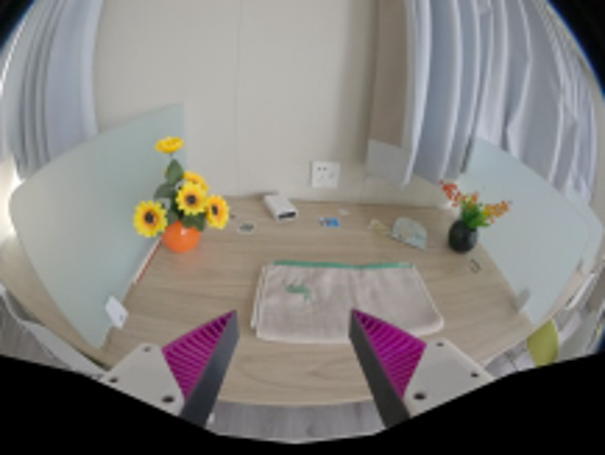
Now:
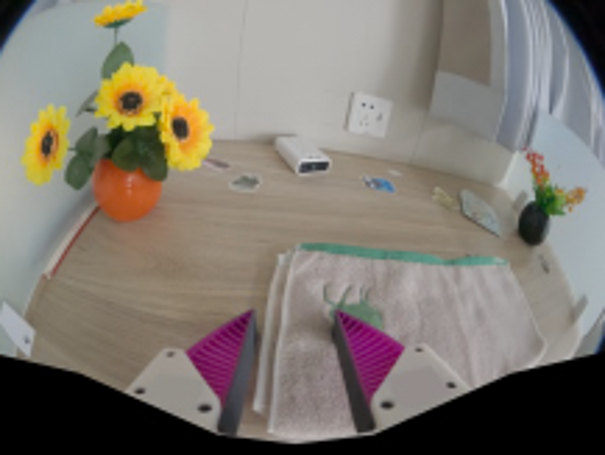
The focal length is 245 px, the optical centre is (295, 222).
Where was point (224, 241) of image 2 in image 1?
[236, 261]
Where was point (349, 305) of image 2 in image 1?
[295, 286]
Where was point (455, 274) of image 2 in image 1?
[360, 273]
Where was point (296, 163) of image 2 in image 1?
[275, 214]
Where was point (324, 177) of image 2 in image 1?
[293, 221]
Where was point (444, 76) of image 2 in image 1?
[372, 143]
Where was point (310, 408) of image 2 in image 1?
[272, 325]
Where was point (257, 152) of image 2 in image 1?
[252, 205]
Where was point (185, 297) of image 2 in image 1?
[219, 286]
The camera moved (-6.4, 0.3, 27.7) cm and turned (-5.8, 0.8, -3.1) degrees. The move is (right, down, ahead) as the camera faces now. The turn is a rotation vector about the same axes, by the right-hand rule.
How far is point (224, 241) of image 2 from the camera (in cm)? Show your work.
In image 1: (236, 261)
Lens distortion: small
Corrected for the turn = (236, 261) rotated by (5.8, -0.8, 3.1) degrees = (232, 233)
Shift in x = 232 - 224 = 8 px, too small to triangulate
Depth by eye ≈ 27.2 cm
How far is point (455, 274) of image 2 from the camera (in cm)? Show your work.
In image 1: (360, 273)
Lens distortion: too large to triangulate
Depth by eye ≈ 24.4 cm
